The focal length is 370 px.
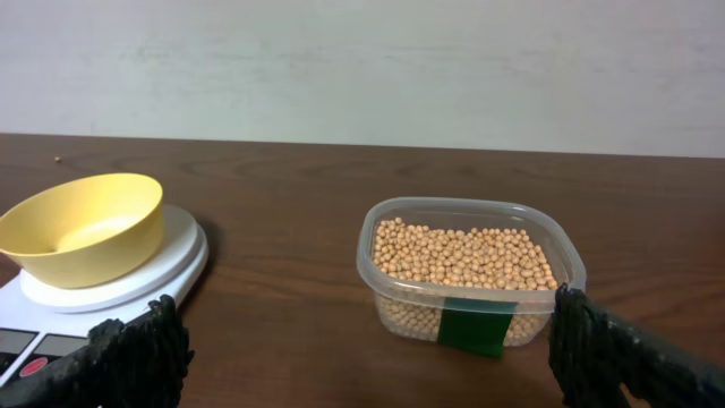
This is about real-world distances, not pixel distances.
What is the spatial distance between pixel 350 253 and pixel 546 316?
193mm

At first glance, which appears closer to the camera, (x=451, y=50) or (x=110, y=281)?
(x=110, y=281)

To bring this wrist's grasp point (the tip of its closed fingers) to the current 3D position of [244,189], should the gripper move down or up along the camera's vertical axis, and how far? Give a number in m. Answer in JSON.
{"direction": "up", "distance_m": 0.052}

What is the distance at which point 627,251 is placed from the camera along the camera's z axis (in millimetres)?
383

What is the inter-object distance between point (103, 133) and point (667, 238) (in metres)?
0.857

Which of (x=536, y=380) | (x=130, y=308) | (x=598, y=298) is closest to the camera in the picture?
(x=536, y=380)

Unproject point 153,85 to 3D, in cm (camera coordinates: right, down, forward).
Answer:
(-33.9, -19.2, 60.1)

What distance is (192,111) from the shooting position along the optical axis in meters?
0.619

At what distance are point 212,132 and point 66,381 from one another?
62.5cm

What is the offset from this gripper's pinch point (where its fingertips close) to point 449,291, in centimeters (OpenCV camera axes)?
(5.9, 2.4, 14.5)

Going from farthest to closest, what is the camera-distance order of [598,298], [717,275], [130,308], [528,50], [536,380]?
[528,50] > [717,275] > [598,298] > [130,308] > [536,380]

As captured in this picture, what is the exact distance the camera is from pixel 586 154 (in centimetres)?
58.8

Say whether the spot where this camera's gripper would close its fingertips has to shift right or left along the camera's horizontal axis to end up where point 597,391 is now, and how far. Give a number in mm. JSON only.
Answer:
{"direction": "right", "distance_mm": 48}

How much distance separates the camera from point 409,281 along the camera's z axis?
0.811ft

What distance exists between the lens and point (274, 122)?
2.024ft

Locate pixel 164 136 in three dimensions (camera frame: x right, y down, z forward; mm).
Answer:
(-344, -116, 649)

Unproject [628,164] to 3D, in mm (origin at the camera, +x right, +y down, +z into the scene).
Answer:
(410, -57, 555)

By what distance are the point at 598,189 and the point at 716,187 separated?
0.163 metres

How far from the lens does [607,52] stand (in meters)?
0.514

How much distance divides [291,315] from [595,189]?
0.433m

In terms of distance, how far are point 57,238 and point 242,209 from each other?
0.183 meters

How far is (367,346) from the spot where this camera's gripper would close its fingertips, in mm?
206

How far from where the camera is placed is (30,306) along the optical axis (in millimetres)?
292

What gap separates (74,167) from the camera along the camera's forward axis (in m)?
0.562

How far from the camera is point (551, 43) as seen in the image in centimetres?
51.5

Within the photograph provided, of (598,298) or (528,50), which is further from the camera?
(528,50)

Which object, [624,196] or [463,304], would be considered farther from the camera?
[624,196]
